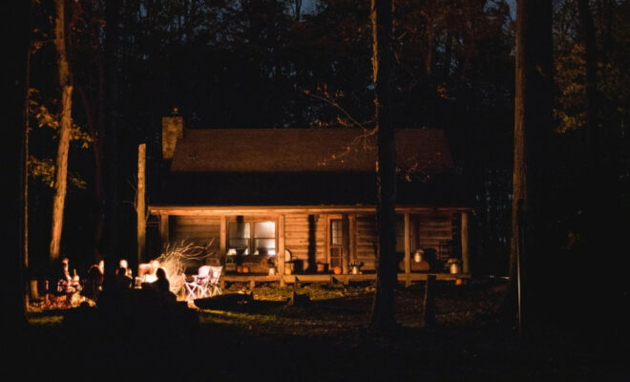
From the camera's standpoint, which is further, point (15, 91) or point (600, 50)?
point (600, 50)

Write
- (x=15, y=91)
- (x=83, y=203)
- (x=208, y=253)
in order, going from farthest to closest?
(x=83, y=203)
(x=208, y=253)
(x=15, y=91)

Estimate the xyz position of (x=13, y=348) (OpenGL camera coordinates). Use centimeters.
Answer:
(-438, -228, -984)

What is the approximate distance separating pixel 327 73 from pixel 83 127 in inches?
500

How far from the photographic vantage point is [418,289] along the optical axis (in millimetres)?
21016

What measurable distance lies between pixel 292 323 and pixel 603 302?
5.97m

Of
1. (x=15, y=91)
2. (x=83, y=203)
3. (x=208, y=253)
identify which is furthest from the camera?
(x=83, y=203)

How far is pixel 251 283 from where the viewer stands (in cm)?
2195

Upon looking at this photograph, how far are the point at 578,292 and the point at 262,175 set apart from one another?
1370 cm

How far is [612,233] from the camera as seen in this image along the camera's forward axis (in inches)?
489

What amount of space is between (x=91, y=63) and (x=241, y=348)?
19799mm

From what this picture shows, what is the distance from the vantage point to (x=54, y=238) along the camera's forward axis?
19.0m

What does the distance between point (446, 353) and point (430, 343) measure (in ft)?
2.82

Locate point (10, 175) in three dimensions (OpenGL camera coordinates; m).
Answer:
(-4.83, 0.25, -10.76)

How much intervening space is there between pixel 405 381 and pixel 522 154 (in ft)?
21.0

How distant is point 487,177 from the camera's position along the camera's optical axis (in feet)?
127

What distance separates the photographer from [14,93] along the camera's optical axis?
11.0m

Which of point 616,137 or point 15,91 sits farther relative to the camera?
point 616,137

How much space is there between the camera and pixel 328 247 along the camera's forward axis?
23766 mm

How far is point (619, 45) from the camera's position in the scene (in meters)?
25.6

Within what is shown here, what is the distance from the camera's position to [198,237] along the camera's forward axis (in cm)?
2405

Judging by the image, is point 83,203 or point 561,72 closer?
point 561,72

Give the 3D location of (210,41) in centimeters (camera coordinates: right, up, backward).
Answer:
(-554, 791, -3584)
